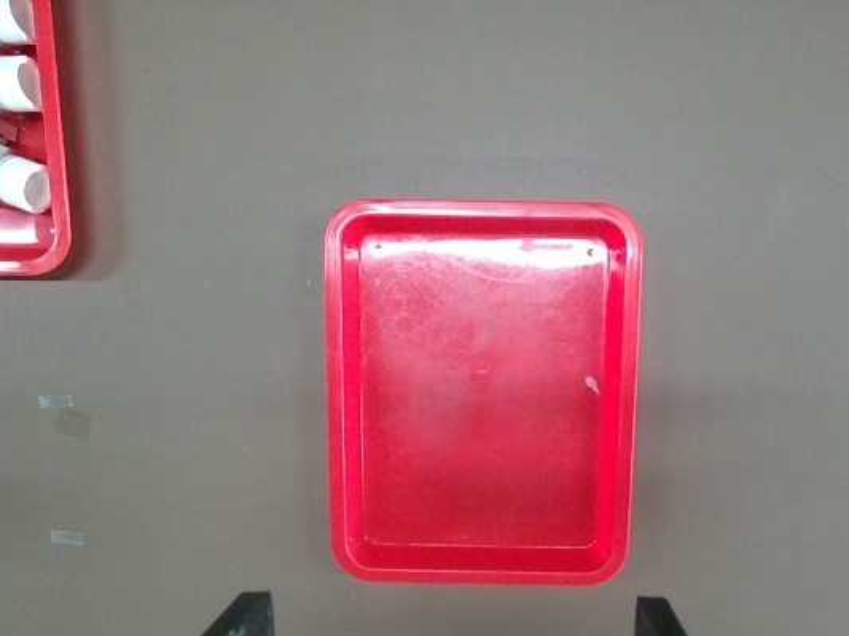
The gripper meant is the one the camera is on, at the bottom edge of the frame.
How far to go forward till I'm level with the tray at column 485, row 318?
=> That'd be 39 centimeters.
